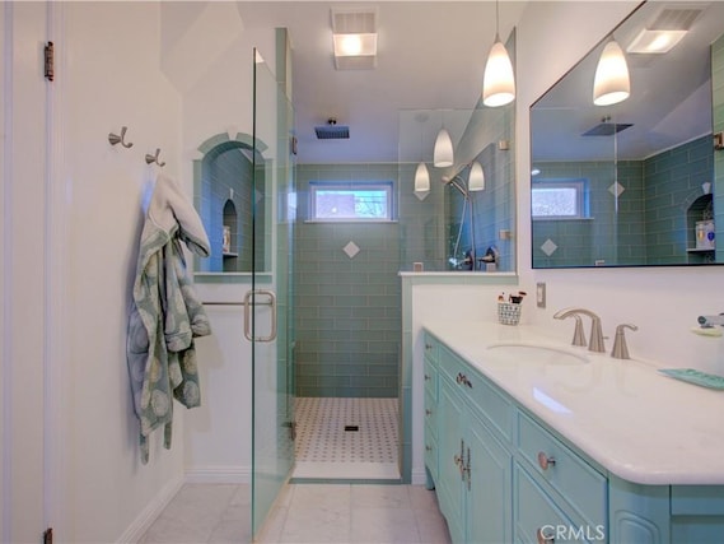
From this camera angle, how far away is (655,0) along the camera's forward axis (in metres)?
1.12

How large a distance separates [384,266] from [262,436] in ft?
7.59

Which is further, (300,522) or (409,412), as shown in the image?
(409,412)

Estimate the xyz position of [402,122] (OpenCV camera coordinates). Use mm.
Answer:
(312, -1165, 2577)

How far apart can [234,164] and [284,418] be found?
1.66 meters

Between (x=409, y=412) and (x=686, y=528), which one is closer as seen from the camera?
(x=686, y=528)

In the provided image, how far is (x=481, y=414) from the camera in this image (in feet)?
3.56

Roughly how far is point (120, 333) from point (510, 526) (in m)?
1.65

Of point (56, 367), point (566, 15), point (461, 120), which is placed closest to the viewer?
point (56, 367)

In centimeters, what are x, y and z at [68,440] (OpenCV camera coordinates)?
(-110, 63, 118)

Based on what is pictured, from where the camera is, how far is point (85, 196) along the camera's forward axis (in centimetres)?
127

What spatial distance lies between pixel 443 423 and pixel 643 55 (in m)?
1.62

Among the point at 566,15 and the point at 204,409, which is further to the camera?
the point at 204,409

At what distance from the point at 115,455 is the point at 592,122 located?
99.3 inches

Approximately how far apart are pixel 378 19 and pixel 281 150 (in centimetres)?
91

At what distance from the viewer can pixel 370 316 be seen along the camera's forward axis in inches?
143

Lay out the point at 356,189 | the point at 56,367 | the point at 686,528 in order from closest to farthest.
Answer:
the point at 686,528 → the point at 56,367 → the point at 356,189

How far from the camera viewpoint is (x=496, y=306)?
6.69 ft

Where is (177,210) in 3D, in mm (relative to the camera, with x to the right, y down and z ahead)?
(-914, -301, 1580)

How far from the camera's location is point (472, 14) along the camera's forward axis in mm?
1879

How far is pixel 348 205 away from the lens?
373cm

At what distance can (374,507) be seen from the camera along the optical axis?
71.1 inches

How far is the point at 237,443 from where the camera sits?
2000 millimetres
